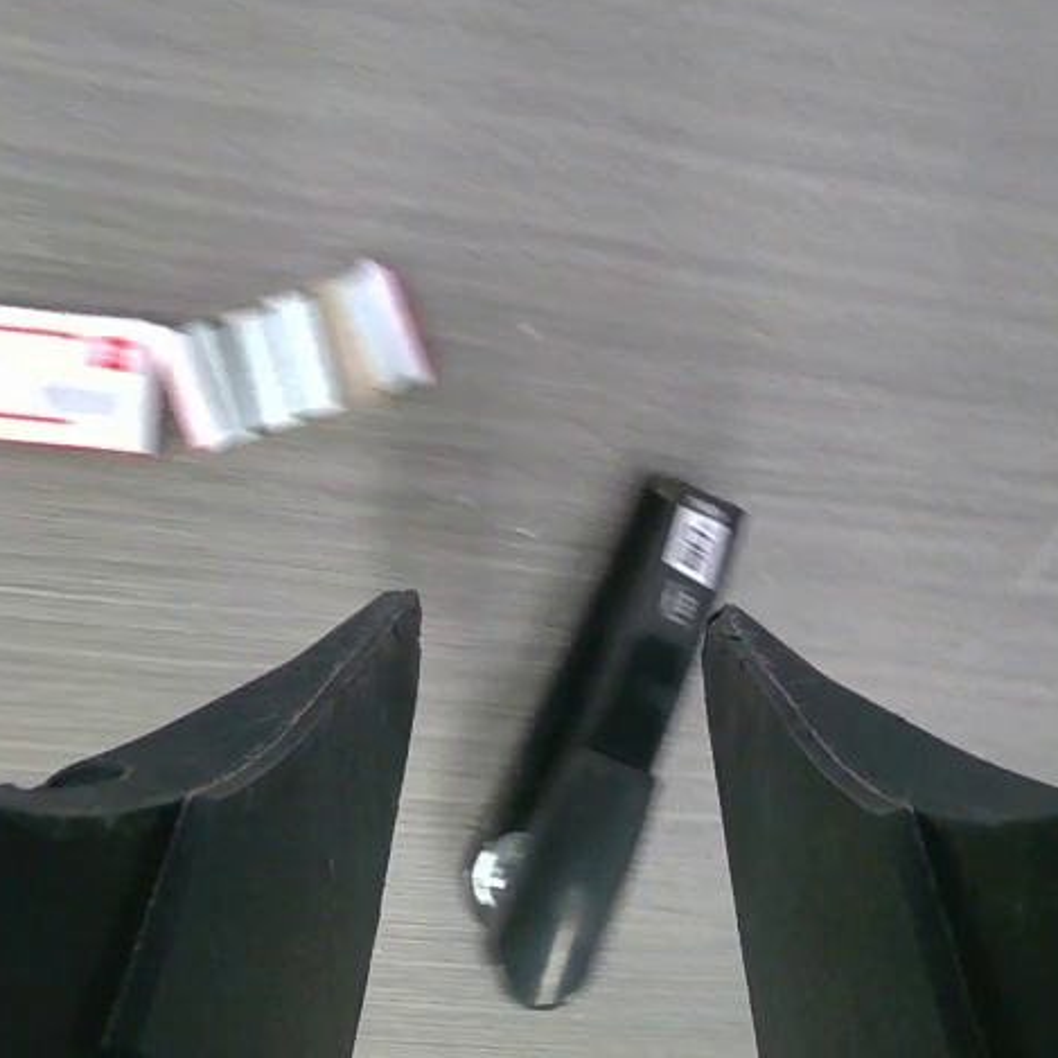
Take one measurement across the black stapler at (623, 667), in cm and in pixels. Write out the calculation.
True span ≈ 14.2 cm
Edge pixels: (503, 988), (692, 486)
Span in the image = sqrt((692 - 503)^2 + (988 - 486)^2) = 536 px
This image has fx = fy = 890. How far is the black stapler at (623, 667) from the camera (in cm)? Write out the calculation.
Distance = focal length * true span / span in the image = 890 * 14.2 / 536 = 23.6 cm
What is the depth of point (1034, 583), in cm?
30.6
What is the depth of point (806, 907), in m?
0.085
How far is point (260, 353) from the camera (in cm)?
26.9
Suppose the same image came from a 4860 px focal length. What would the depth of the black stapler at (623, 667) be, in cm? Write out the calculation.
Distance = focal length * true span / span in the image = 4860 * 14.2 / 536 = 128.8 cm
